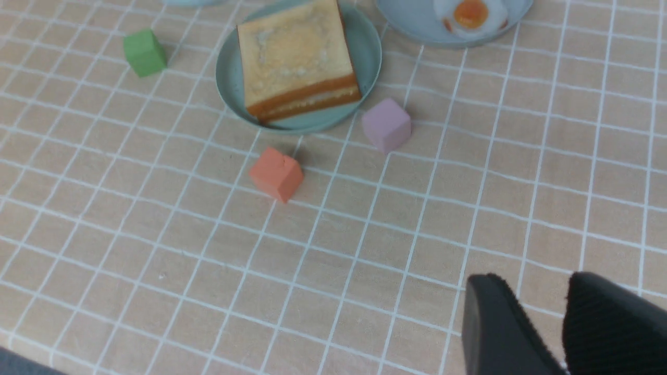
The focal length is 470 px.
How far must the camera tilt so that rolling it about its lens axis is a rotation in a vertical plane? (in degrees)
63
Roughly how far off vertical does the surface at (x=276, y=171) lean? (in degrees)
88
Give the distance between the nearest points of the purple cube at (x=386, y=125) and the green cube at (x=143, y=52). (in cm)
26
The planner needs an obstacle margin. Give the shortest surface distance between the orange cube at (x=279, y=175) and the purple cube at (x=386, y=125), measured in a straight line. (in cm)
7
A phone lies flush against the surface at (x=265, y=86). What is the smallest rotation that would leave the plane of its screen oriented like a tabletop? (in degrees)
7
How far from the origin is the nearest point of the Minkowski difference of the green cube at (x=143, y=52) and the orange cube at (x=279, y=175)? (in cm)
20
